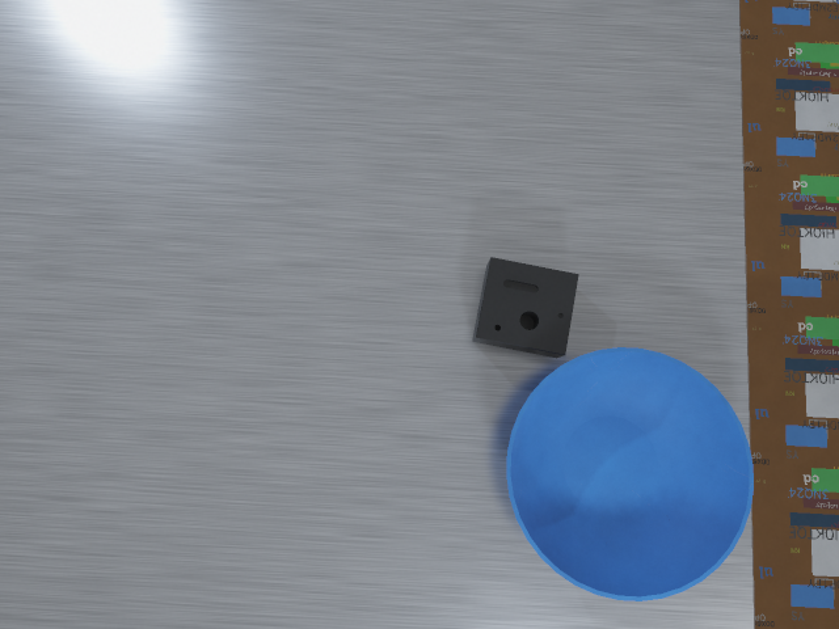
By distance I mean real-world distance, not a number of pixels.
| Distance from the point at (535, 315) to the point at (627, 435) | 119 mm |
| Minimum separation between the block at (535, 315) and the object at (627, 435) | 12 mm |
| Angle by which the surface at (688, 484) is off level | 39 degrees |
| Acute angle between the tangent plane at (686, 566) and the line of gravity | 29 degrees |
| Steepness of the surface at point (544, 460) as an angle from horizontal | 33 degrees |
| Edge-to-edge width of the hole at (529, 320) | 14 mm |
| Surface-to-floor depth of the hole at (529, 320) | 19 mm |
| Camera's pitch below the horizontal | 82 degrees |
